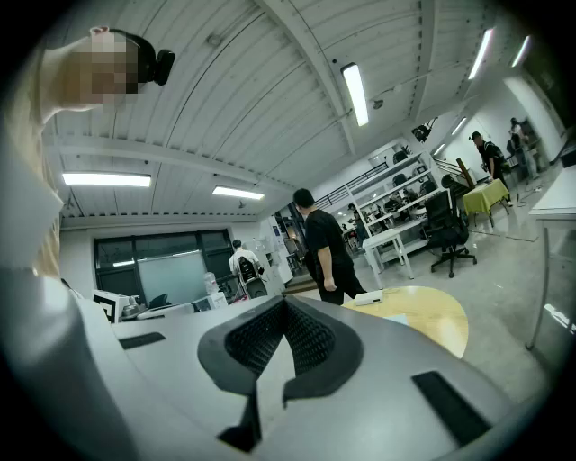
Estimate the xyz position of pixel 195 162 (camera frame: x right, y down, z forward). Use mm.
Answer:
(-1439, -1066, 1807)

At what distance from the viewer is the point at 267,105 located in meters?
1.525

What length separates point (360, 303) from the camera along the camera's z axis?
61.4cm

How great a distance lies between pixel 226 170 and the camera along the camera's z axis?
2.282 metres

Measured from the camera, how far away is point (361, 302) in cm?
61.1

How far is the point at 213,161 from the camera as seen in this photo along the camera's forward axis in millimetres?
2093

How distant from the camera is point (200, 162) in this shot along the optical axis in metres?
1.875

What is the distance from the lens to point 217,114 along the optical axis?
137.9 cm

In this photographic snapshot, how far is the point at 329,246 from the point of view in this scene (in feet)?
4.051

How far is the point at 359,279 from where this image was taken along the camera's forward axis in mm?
2794

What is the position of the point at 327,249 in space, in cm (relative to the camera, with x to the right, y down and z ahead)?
(35.6, 17.8, 115.8)

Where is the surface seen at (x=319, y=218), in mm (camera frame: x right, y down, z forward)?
(304, -105, 1250)
